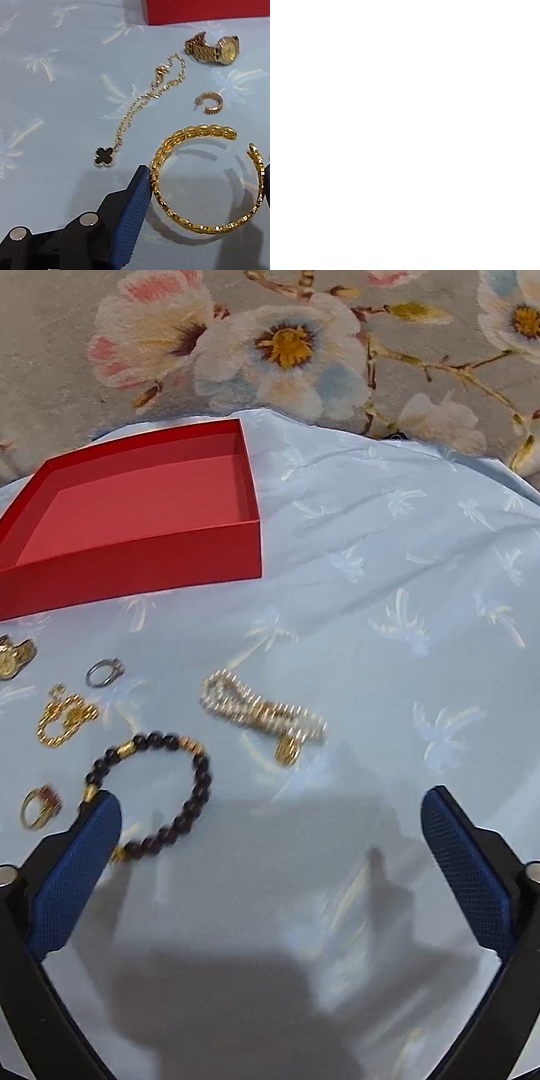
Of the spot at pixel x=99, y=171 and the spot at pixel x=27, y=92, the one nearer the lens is the spot at pixel x=99, y=171.
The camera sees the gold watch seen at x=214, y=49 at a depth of eighteen centimetres.
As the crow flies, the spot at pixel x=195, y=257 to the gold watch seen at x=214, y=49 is fifteen centimetres.
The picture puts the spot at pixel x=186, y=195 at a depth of fourteen centimetres.
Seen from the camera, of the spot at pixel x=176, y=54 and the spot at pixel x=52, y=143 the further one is the spot at pixel x=176, y=54.
